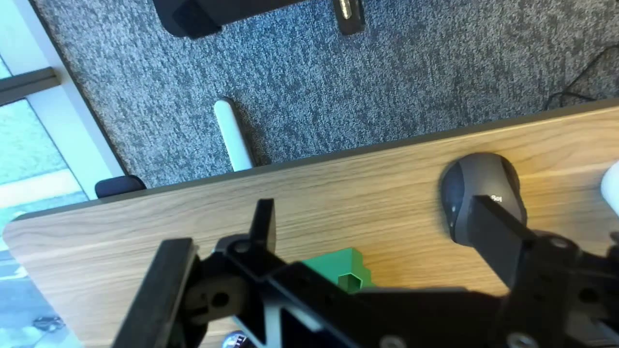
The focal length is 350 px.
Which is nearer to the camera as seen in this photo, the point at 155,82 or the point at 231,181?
the point at 231,181

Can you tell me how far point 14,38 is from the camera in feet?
3.734

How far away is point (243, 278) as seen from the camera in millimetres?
106

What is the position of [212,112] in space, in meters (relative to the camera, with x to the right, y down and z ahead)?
(-0.322, -0.205, 1.189)

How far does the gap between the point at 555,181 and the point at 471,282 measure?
5.48 inches

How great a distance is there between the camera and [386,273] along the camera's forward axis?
0.406 meters

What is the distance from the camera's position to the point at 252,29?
1042 mm

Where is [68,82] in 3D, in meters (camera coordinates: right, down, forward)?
(-0.804, -0.307, 1.189)

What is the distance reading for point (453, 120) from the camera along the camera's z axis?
106.6cm

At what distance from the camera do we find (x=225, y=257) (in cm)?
11.1

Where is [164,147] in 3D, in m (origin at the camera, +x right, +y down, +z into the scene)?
(-0.522, -0.095, 1.287)

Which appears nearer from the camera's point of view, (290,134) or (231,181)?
(231,181)

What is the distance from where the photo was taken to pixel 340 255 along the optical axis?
0.393 meters

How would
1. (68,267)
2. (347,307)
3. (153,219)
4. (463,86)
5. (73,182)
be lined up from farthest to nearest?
(73,182) → (463,86) → (68,267) → (153,219) → (347,307)

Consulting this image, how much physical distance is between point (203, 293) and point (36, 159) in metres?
1.612

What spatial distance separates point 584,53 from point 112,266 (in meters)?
1.178

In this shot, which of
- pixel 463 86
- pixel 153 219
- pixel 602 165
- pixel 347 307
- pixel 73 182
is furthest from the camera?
pixel 73 182

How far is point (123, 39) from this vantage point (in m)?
1.114

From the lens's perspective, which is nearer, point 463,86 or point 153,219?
point 153,219

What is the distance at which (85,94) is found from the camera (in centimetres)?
122.1

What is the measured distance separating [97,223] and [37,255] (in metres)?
0.132

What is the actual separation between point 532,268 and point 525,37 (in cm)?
106.2

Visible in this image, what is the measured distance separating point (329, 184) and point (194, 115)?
3.129 feet
